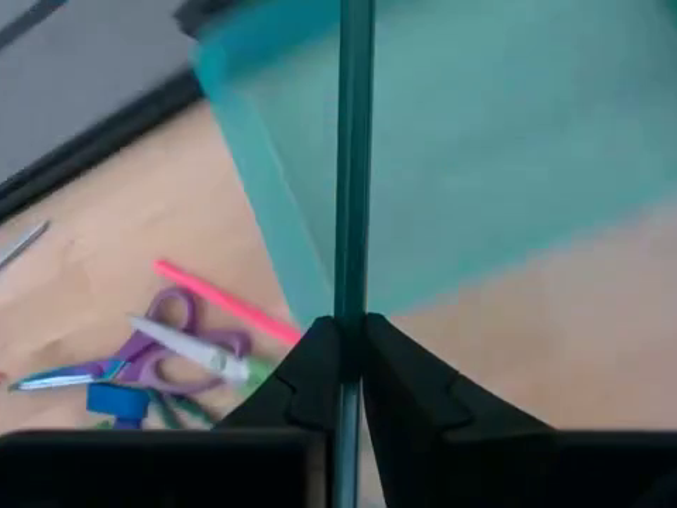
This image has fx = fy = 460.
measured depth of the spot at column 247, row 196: 310 millimetres
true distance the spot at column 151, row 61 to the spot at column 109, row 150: 1108 millimetres
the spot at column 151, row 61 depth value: 1267 millimetres
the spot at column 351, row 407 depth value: 94 millimetres
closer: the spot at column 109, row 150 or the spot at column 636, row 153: the spot at column 636, row 153
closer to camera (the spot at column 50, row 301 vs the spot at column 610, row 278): the spot at column 610, row 278
